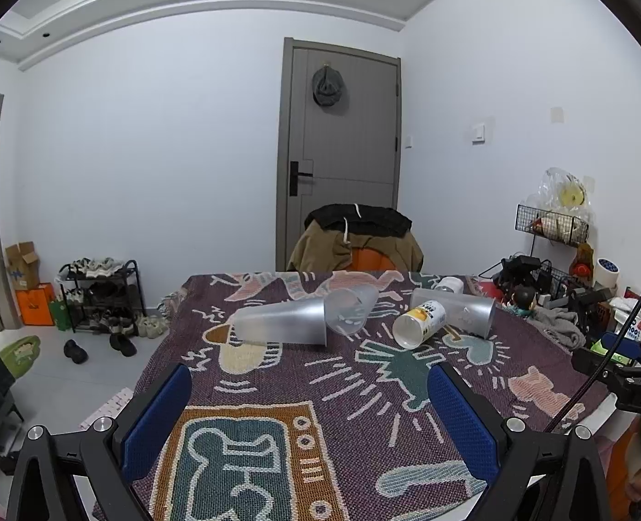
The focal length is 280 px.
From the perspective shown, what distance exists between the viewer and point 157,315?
1.835 m

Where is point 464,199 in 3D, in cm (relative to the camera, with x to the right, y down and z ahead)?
(75.9, -33.1, 133.1)

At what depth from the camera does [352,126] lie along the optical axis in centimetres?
183.1

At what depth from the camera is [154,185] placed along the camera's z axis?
161.3 cm

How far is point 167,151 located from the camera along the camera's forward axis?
5.165 ft

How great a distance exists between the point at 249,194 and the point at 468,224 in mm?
1353

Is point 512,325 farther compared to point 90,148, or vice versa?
point 90,148

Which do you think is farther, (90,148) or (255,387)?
(90,148)

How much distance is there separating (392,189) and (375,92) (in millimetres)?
752

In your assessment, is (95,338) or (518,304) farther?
(95,338)

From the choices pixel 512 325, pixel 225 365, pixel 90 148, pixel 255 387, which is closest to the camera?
pixel 255 387

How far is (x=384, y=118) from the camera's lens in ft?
6.113

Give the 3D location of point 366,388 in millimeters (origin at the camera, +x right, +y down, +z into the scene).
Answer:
(66, 177, 361)

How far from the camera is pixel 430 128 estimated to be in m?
1.555

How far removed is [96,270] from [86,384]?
0.772 m

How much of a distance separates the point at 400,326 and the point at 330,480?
11.97 inches

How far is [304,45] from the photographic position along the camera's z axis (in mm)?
1570

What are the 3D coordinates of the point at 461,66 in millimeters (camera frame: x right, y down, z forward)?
(789, -1087, 1145)

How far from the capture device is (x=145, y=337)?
5.327 feet

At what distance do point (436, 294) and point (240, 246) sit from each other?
1.549 meters

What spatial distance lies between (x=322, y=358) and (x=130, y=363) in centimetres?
152.6

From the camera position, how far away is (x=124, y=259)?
1682mm

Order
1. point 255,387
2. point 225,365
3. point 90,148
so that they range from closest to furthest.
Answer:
point 255,387
point 225,365
point 90,148
